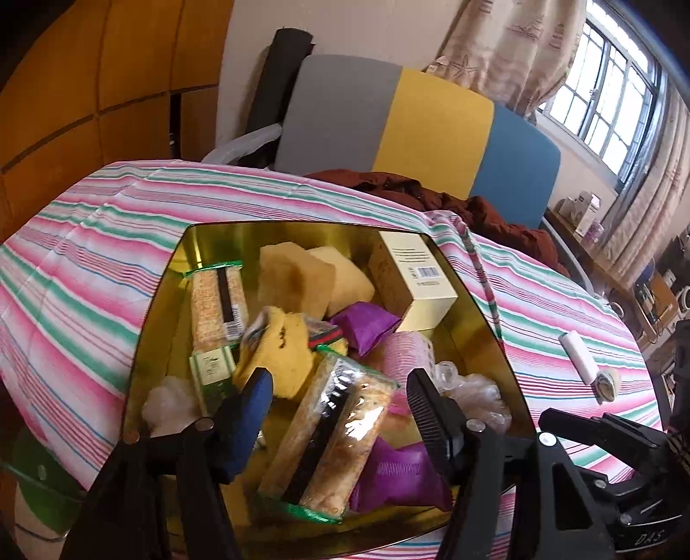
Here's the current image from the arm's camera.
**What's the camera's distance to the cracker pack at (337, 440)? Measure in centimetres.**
13.4 cm.

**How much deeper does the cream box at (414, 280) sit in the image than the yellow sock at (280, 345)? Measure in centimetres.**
7.3 cm.

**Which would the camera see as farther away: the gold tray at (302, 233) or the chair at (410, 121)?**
The chair.

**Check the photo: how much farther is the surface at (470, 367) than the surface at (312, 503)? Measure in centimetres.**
10.8 cm.

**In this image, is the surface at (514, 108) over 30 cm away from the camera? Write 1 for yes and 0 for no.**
1

